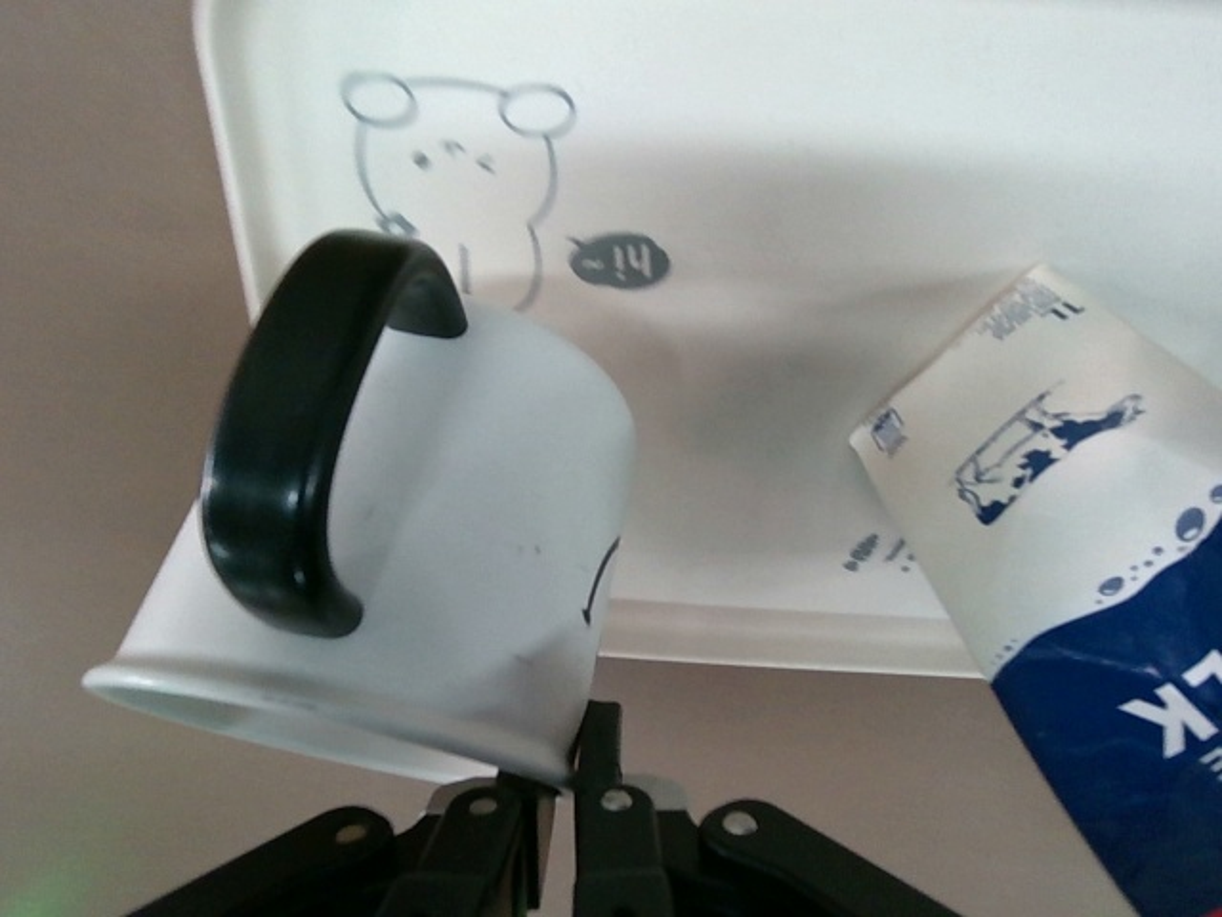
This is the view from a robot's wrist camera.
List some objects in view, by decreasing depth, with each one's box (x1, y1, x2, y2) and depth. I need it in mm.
1. white tray: [197, 0, 1222, 674], 204 mm
2. blue white milk carton: [852, 267, 1222, 917], 151 mm

